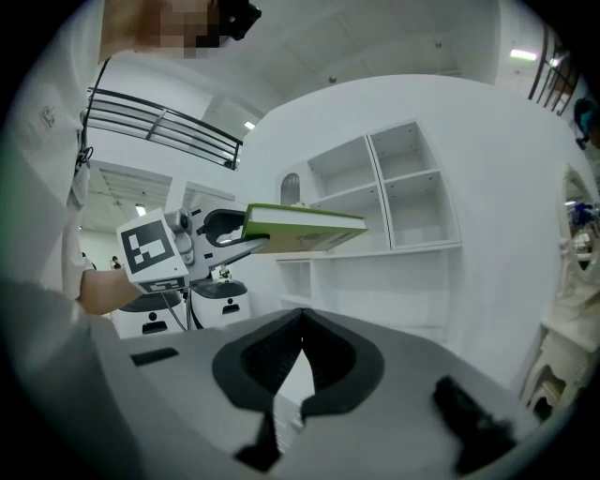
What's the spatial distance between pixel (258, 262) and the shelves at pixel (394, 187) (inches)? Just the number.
53.6

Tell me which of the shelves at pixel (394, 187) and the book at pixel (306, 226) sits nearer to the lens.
book

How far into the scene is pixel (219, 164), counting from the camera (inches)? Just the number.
82.1

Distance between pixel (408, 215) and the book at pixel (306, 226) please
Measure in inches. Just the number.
29.8

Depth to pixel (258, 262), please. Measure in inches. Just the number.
57.9

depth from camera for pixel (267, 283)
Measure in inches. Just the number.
52.6

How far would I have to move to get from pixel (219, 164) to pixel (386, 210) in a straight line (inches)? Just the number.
103.3

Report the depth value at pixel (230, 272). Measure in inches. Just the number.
72.5

